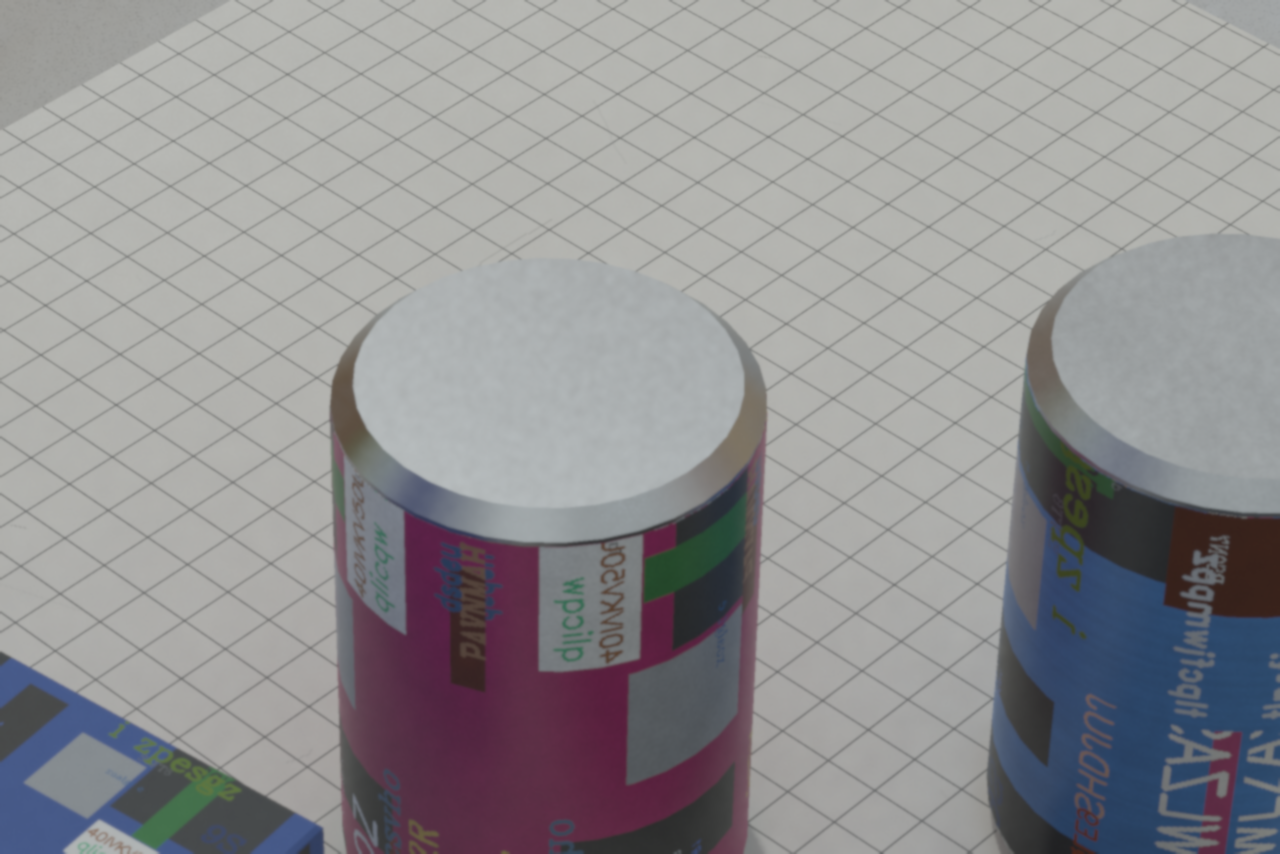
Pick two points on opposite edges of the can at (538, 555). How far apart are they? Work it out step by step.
True size ≈ 7.3 cm
Edges: (334, 555), (760, 555)
Apparent size = 760 - 334 = 426 px
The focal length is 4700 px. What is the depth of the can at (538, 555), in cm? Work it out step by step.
Distance = focal length * true size / apparent size = 4700 * 7.3 / 426 = 80.5 cm
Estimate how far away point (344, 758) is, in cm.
83.6
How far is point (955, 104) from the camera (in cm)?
104.0
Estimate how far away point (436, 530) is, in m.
0.771
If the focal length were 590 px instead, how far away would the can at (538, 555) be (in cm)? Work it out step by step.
Distance = focal length * true size / apparent size = 590 * 7.3 / 426 = 10.1 cm
